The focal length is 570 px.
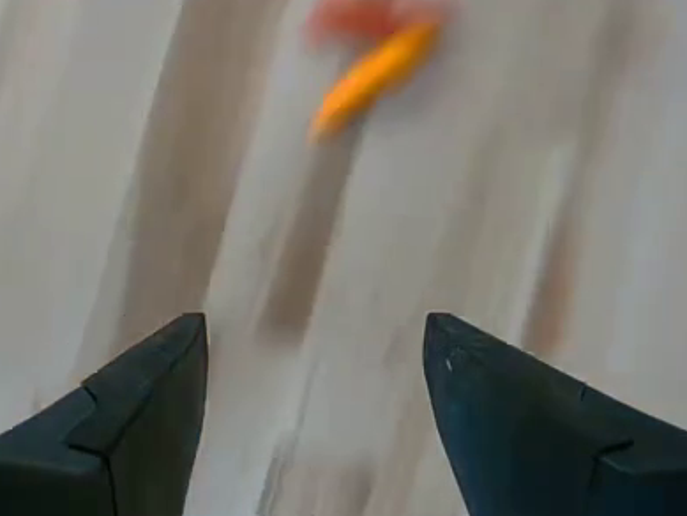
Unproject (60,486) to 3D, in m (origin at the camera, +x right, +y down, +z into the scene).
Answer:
(-0.023, 0.019, 0.045)

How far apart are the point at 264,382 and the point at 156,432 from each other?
16.9 cm

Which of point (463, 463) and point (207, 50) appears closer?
point (463, 463)

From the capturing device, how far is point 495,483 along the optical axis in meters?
0.084

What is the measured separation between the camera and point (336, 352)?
0.241m

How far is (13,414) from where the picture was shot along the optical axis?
0.721 feet

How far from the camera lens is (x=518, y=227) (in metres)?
0.254

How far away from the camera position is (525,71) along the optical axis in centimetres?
25.6

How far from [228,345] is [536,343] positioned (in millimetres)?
130

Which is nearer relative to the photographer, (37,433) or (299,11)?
(37,433)

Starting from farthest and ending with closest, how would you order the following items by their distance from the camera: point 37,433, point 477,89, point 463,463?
point 477,89 > point 463,463 > point 37,433

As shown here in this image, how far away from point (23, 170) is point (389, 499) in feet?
0.671

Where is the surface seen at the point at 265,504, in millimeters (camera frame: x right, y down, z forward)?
(-33, 102, 236)

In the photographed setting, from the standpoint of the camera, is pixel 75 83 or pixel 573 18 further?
pixel 573 18

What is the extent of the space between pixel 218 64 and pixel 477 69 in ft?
0.365

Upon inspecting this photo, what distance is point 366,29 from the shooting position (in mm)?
243

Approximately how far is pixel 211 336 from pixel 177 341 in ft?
0.490

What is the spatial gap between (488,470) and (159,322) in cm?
17.3

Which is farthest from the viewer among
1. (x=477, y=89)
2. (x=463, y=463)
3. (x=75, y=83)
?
(x=477, y=89)

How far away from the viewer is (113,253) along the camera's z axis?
0.227 metres

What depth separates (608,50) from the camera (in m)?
0.262

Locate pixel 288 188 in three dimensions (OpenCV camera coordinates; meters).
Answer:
(-0.024, -0.029, 0.239)

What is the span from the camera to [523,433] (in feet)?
0.250
